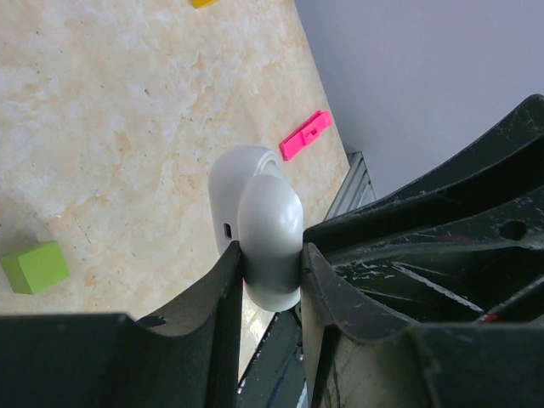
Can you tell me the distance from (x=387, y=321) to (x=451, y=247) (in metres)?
0.079

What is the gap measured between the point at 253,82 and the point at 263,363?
0.352 m

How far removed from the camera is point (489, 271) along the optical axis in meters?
0.159

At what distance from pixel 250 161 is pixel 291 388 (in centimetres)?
42.8

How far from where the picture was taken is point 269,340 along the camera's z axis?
45.3 centimetres

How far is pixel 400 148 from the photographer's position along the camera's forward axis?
0.731m

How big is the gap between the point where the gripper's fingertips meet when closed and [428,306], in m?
0.081

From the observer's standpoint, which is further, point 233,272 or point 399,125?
point 399,125

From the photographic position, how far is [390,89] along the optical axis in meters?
0.665

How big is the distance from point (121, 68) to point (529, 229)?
0.314 metres

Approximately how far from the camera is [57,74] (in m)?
0.268

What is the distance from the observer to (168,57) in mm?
360

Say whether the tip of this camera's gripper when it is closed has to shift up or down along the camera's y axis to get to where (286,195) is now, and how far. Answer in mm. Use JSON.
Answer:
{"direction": "up", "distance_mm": 22}

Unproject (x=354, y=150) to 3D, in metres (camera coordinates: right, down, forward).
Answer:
(0.176, -0.113, 0.777)

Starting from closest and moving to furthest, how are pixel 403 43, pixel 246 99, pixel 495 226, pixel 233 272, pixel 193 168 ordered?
1. pixel 233 272
2. pixel 495 226
3. pixel 193 168
4. pixel 246 99
5. pixel 403 43

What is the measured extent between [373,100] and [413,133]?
10.0 cm

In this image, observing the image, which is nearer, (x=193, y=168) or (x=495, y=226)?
(x=495, y=226)

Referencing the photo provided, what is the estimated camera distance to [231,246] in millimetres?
139

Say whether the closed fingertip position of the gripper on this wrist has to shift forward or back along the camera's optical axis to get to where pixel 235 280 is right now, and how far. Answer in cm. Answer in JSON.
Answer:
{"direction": "back", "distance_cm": 3.7}

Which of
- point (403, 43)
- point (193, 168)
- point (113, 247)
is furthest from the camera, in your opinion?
point (403, 43)

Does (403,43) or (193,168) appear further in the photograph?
(403,43)

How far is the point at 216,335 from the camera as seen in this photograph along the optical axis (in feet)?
0.229

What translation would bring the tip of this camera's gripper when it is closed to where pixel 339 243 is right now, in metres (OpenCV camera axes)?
(0.030, -0.001, 0.017)

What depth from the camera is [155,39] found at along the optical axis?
34.7 cm

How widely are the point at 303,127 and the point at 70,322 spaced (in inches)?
22.04

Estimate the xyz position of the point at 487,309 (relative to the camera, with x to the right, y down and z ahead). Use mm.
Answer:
(93, 46, 156)

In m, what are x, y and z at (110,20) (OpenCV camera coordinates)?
(-0.137, -0.155, 0.308)
